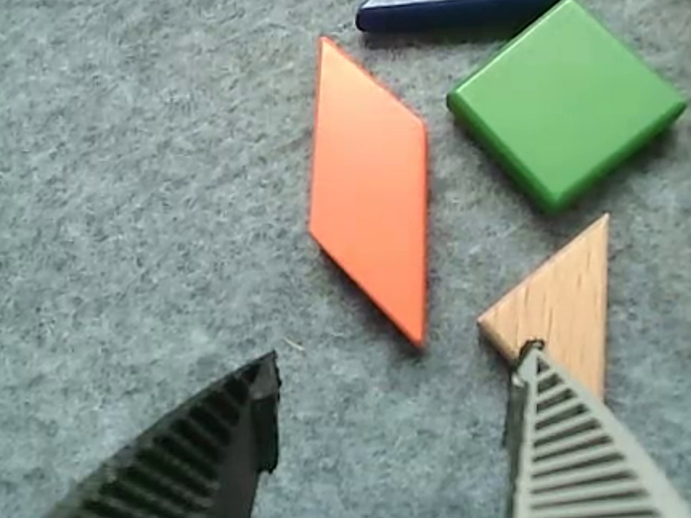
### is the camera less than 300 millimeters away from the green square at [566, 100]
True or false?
True

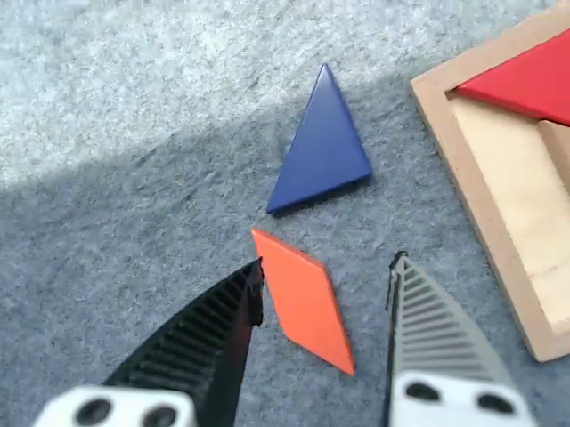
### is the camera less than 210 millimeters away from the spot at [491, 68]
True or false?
True

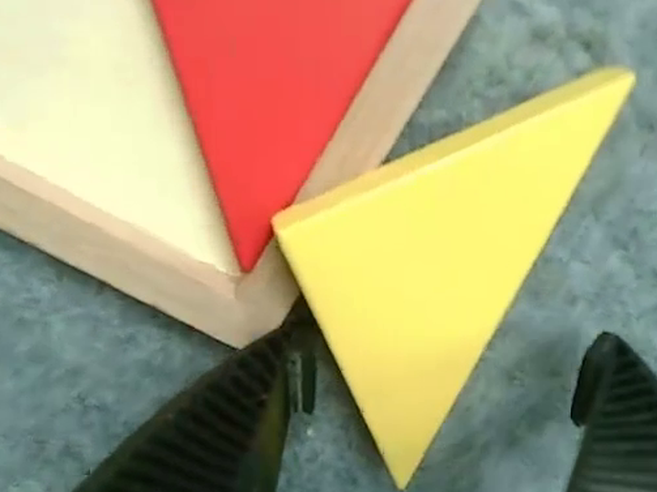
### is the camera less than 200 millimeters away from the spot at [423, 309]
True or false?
True

